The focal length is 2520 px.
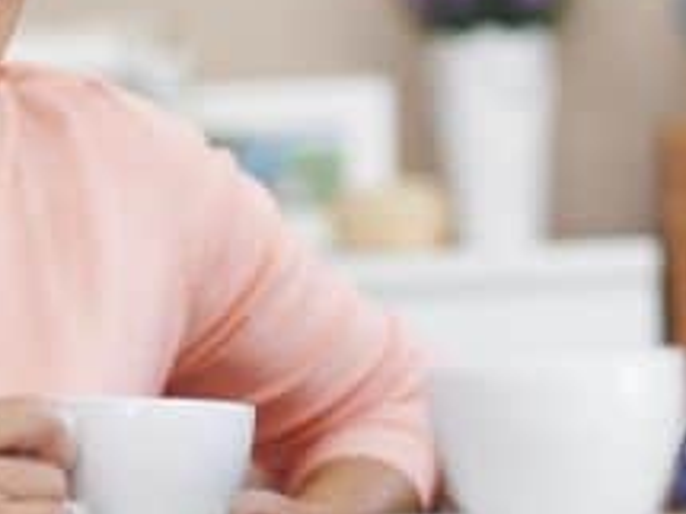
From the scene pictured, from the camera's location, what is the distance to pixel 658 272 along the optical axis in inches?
153

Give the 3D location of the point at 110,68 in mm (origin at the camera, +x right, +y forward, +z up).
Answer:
(-351, 3792, 283)

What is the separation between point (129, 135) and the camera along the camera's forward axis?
1.71 meters

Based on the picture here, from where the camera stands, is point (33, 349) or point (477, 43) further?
point (477, 43)

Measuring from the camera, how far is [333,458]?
5.57 ft

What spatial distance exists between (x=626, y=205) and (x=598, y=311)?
40 cm

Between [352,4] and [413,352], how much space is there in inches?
89.2

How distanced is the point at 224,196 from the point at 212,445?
41 cm

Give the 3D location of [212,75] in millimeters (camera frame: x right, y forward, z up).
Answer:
(-209, 4021, 290)

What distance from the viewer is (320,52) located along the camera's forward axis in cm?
404

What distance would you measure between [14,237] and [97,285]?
2.5 inches

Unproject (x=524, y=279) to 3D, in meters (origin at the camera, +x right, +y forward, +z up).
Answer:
(0.27, 3.70, -0.03)

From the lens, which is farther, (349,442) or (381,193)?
(381,193)

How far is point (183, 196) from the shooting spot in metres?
1.69

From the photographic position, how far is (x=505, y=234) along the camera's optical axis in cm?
385

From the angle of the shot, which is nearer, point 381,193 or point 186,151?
point 186,151

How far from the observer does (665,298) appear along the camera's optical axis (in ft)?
12.7

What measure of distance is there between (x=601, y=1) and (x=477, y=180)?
1.38 ft

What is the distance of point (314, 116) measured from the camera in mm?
3934

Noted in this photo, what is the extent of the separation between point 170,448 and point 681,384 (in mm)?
291

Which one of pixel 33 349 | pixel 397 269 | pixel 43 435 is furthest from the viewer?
pixel 397 269

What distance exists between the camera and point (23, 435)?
4.22 feet

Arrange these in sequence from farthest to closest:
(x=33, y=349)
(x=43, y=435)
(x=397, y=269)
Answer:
1. (x=397, y=269)
2. (x=33, y=349)
3. (x=43, y=435)
